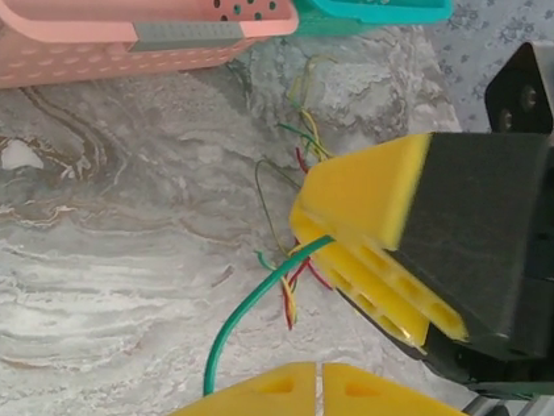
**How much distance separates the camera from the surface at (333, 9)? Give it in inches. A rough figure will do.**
around 14 inches

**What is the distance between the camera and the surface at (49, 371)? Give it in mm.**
around 276 millimetres

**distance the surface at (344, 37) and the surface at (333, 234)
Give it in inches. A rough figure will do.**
around 18 inches

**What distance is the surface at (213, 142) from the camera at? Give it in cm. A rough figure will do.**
around 40 centimetres

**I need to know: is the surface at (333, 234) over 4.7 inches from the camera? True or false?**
true

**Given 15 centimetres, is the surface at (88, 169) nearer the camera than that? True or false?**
false

